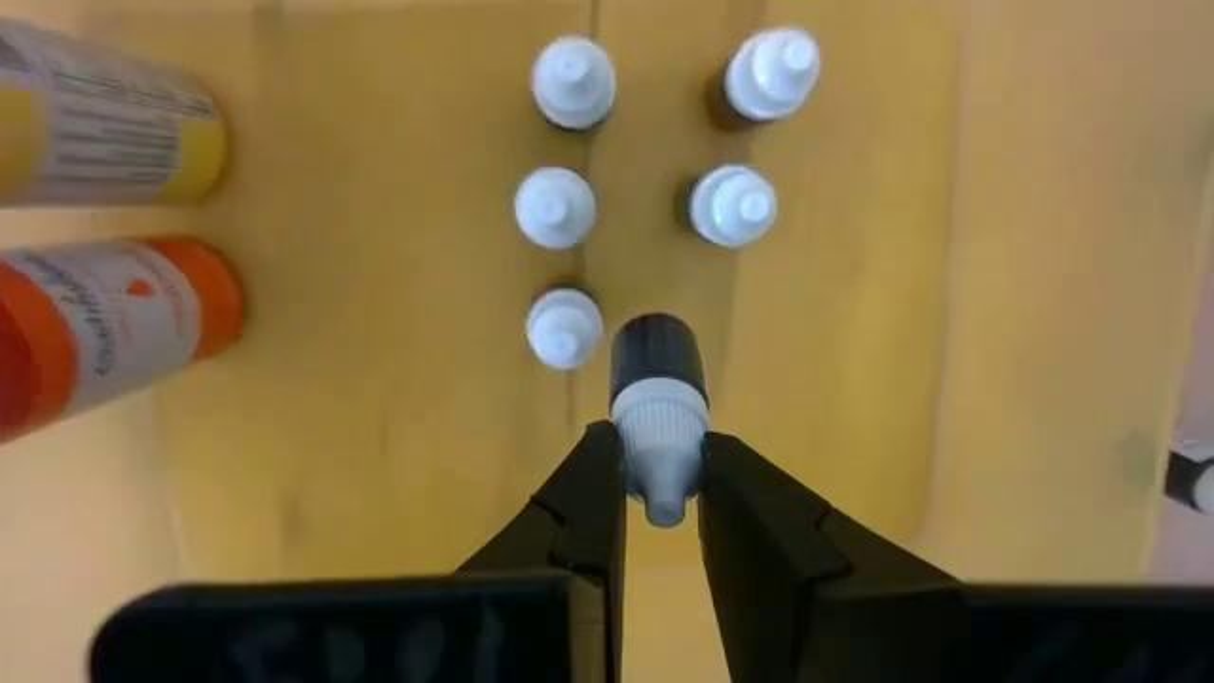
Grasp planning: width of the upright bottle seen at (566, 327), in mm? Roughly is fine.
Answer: Width-wise, the upright bottle seen at (566, 327) comes in at 17 mm.
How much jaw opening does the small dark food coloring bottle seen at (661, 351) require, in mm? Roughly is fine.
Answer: To grasp the small dark food coloring bottle seen at (661, 351), the gripper must open about 16 mm.
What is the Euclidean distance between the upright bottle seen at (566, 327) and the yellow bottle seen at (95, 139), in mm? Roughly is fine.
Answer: A string stretched from the upright bottle seen at (566, 327) to the yellow bottle seen at (95, 139) would measure 96 mm.
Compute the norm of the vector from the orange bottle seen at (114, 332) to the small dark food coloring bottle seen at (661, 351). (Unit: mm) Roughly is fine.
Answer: The straight-line distance between the orange bottle seen at (114, 332) and the small dark food coloring bottle seen at (661, 351) is 108 mm.
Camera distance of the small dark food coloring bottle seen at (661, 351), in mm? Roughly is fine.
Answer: The small dark food coloring bottle seen at (661, 351) appears at a camera distance of 116 mm.
